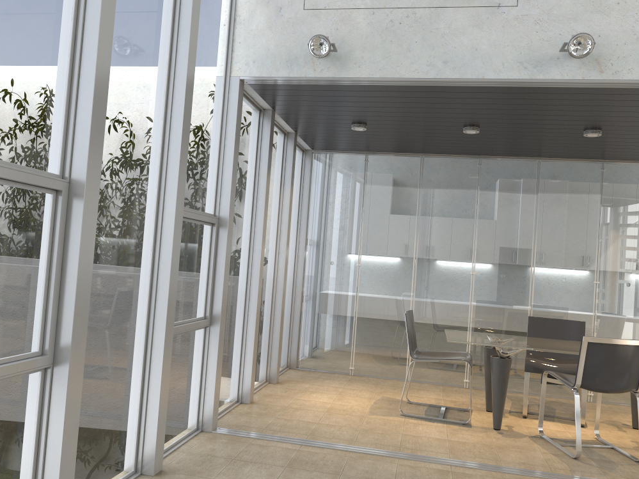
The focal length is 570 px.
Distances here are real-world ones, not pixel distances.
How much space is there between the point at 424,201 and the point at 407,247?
59cm

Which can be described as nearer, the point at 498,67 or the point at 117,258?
the point at 117,258

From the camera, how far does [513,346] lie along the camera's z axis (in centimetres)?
478

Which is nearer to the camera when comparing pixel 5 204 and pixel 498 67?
pixel 5 204

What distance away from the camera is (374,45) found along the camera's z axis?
13.6ft

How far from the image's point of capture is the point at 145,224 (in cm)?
329

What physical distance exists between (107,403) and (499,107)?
143 inches

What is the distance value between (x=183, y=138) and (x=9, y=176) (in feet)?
4.52

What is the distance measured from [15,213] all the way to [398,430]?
11.3 ft

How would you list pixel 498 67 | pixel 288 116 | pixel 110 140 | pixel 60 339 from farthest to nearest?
pixel 288 116
pixel 498 67
pixel 110 140
pixel 60 339

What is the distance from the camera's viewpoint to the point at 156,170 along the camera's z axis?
3.37m

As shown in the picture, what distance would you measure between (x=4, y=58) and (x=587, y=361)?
4159mm

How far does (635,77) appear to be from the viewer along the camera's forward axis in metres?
3.81

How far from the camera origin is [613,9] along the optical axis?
3.86 meters

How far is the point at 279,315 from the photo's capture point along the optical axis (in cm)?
606

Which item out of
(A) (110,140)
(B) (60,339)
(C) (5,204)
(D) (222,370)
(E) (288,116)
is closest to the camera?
(C) (5,204)

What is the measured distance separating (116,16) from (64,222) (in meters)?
1.11

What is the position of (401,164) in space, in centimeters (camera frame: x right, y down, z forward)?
(99, -90, 683)

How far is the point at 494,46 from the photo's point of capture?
3.99 meters

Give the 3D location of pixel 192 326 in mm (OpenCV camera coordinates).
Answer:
(-888, 607, 3954)

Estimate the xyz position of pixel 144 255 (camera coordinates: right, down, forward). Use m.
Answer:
(-1.02, 0.09, 3.29)

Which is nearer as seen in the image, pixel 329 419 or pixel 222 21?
pixel 222 21

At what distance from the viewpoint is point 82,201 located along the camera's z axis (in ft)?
8.21
